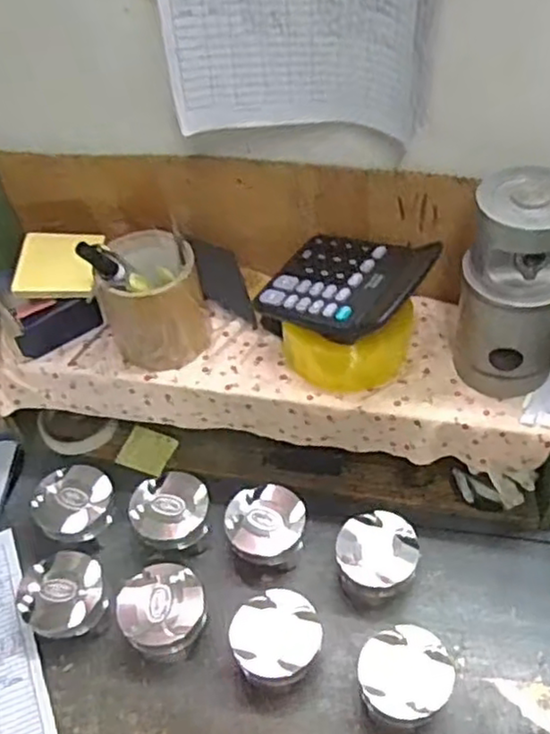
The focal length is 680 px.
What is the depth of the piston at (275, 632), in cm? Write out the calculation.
Edges: (275, 588), (275, 687)
Real span: about 9.2 cm
Apparent span = 687 - 588 = 99 px
Distance = focal length * real span / apparent span = 680 * 9.2 / 99 = 63.2 cm
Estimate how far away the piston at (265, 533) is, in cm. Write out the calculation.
Edges: (267, 484), (267, 572)
Real span: about 8.9 cm
Apparent span = 572 - 484 = 88 px
Distance = focal length * real span / apparent span = 680 * 8.9 / 88 = 68.8 cm
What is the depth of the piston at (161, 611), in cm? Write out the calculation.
Edges: (163, 562), (163, 661)
Real span: about 9.3 cm
Apparent span = 661 - 562 = 99 px
Distance = focal length * real span / apparent span = 680 * 9.3 / 99 = 63.9 cm
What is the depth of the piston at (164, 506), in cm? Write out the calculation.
Edges: (127, 509), (209, 509)
Real span: about 8.4 cm
Apparent span = 209 - 127 = 82 px
Distance = focal length * real span / apparent span = 680 * 8.4 / 82 = 69.7 cm
